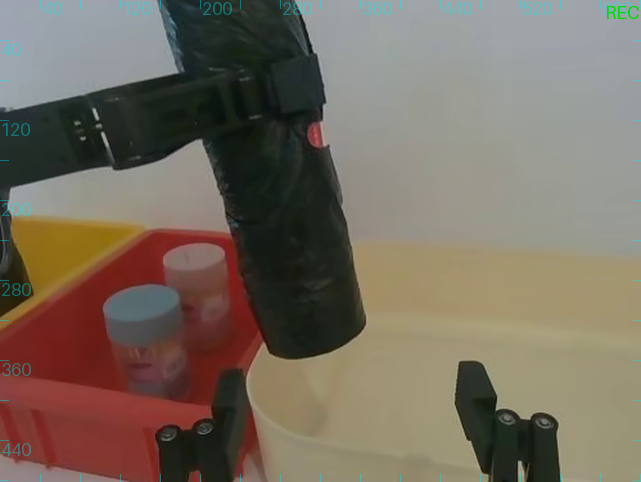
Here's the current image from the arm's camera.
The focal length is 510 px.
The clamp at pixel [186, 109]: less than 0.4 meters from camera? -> yep
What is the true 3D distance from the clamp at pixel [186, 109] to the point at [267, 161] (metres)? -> 0.035 meters
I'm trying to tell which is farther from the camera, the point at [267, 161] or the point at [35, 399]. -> the point at [35, 399]
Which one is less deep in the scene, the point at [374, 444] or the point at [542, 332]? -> the point at [374, 444]
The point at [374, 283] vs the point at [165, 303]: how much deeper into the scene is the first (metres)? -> 0.119 meters
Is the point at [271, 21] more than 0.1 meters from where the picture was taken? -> yep
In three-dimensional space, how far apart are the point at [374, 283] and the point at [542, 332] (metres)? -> 0.152 meters
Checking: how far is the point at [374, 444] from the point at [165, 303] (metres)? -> 0.165 meters
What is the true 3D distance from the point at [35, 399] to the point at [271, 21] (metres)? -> 0.229 meters
